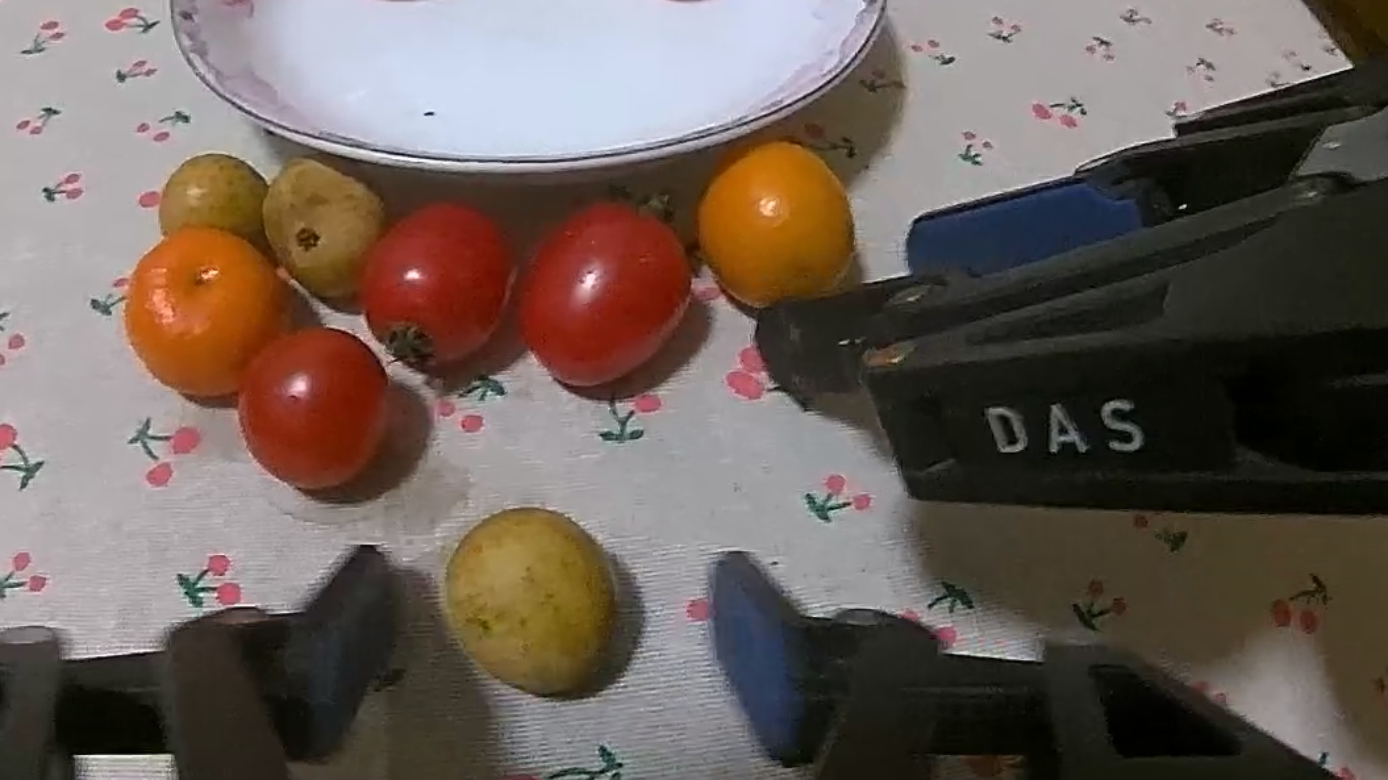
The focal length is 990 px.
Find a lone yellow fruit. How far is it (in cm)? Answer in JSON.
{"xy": [529, 596], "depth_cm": 14.7}
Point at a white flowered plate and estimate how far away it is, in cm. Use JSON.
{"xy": [536, 107], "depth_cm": 23.5}
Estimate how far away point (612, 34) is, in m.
0.254
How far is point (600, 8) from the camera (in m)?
0.261
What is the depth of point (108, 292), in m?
0.206
